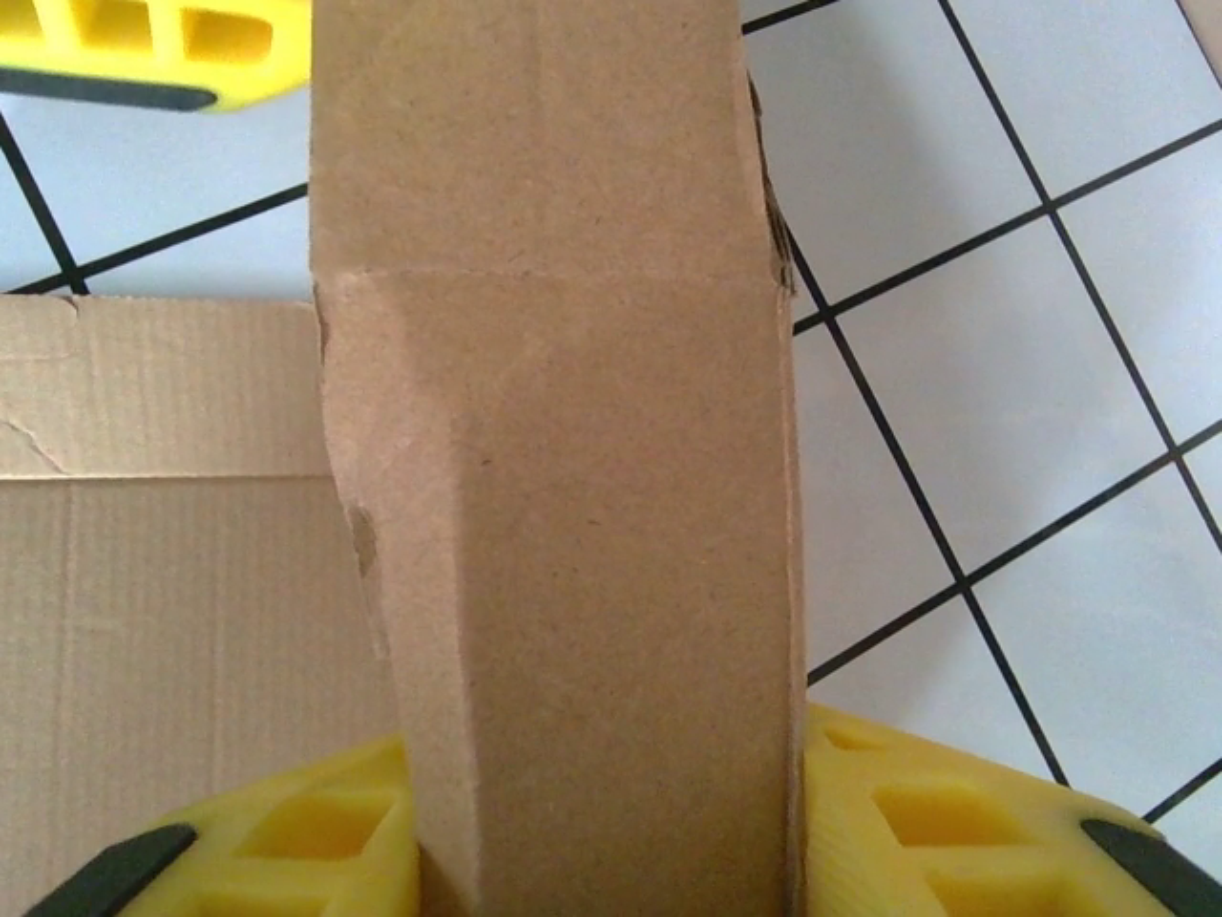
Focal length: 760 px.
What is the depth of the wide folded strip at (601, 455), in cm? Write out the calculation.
Physical span: about 4.1 cm
Edges: (334, 470), (797, 445)
Span in pixels = sqrt((797 - 334)^2 + (470 - 445)^2) = 464 px
Distance from the camera = focal length * physical span / span in pixels = 760 * 4.1 / 464 = 6.7 cm
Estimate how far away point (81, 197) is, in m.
0.208
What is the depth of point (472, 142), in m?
0.067
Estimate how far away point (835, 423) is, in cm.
24.5
